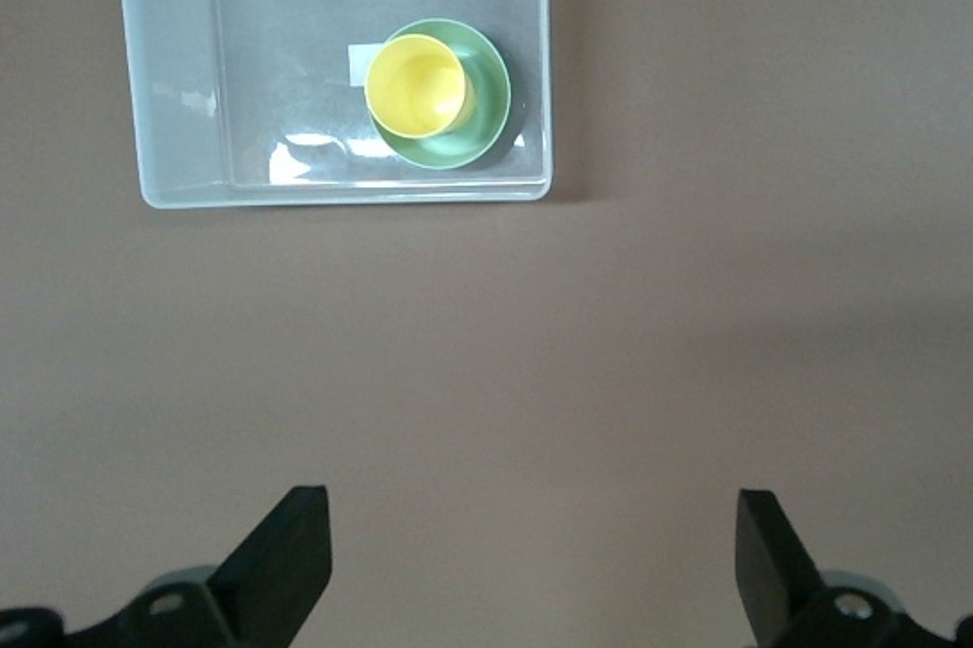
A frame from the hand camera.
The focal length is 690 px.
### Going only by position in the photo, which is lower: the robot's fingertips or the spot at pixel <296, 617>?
the spot at pixel <296, 617>

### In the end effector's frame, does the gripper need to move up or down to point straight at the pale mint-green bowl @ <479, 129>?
up

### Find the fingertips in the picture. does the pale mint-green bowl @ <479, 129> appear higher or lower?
higher

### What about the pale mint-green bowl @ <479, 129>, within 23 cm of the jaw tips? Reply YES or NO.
NO

